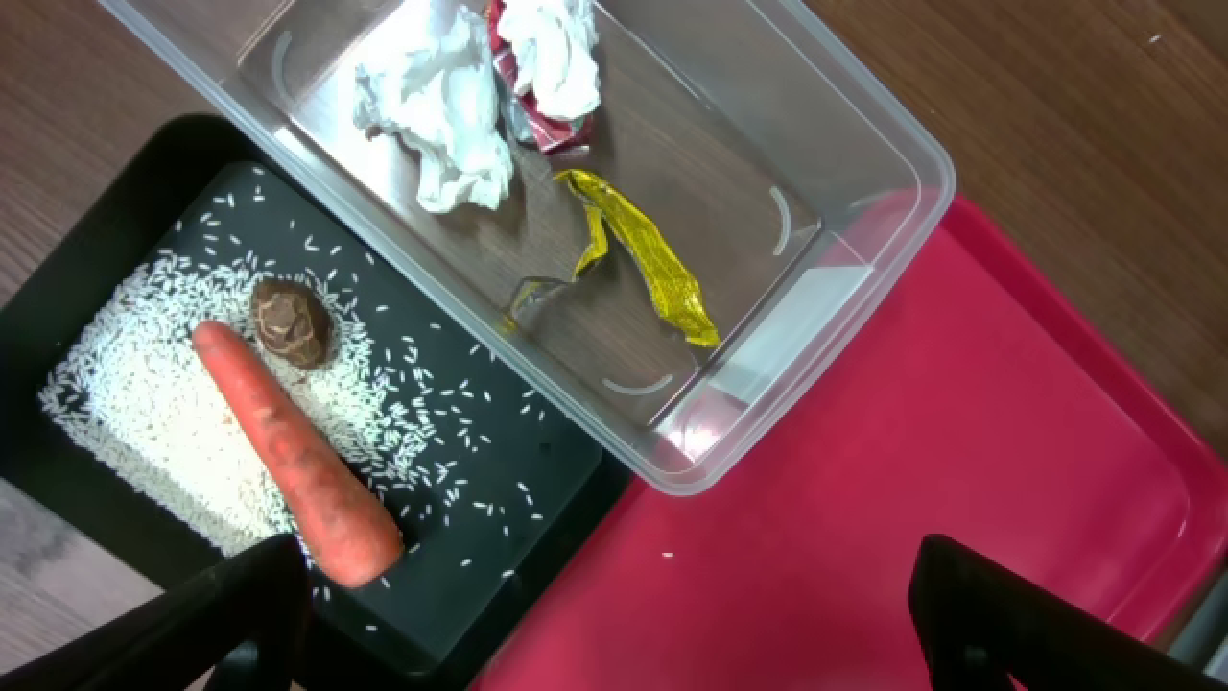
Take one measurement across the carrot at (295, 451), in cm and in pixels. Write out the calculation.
True size ≈ 15.0 cm
Opposite edges: (208, 321), (377, 575)
Size in pixels = √((377 - 208)² + (575 - 321)²) = 305 px
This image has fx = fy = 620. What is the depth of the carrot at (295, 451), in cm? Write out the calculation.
Distance from the camera = focal length × true size / size in pixels = 620 × 15.0 / 305 = 30.5 cm
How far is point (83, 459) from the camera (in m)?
0.31
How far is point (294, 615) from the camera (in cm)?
9.2
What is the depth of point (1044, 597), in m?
0.07
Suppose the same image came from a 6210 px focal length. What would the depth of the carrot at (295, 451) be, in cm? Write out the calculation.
Distance from the camera = focal length × true size / size in pixels = 6210 × 15.0 / 305 = 305.4 cm
